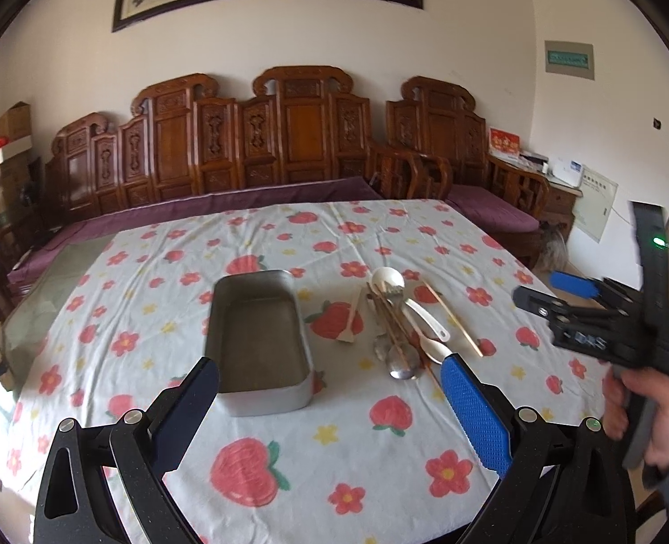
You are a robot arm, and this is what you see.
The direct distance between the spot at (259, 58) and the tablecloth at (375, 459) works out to 162 centimeters.
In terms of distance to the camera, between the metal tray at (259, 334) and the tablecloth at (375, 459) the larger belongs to the metal tray.
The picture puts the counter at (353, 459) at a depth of 23 centimeters.
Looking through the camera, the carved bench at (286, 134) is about 126 centimeters away.
